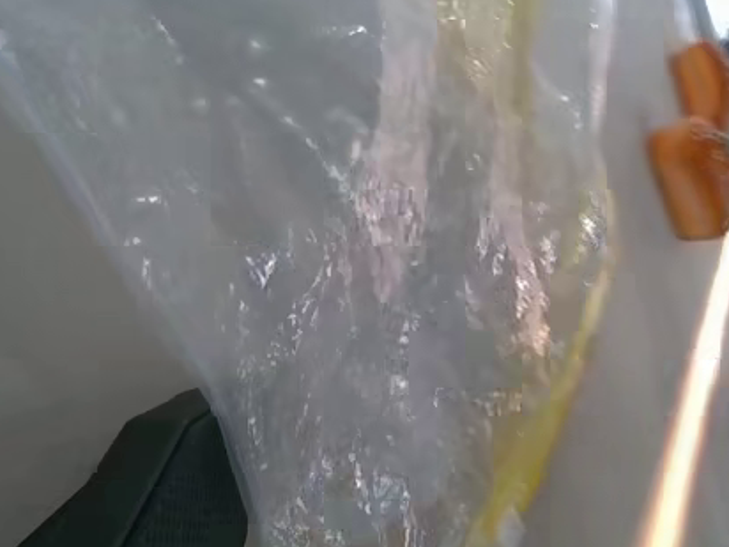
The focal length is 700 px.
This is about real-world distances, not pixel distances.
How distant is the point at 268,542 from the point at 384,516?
0.025m

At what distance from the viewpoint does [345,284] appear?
0.386 feet

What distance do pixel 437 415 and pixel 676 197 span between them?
337mm

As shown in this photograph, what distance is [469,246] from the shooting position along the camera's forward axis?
0.504 feet

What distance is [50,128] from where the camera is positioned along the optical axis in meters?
0.086

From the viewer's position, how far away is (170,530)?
70mm

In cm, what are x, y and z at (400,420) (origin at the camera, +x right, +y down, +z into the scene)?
(0.6, 2.6, 12.1)

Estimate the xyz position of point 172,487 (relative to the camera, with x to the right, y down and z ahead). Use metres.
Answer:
(-0.019, 0.022, 0.072)

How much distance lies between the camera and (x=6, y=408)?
3.40 inches

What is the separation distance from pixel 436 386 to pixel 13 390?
0.074m

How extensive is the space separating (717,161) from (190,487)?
394 millimetres

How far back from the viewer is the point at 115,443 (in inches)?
2.98

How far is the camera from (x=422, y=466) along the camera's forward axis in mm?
123

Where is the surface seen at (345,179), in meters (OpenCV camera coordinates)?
(-0.003, -0.016, 0.125)

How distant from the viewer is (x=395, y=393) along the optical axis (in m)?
0.122

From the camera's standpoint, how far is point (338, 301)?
4.54 inches
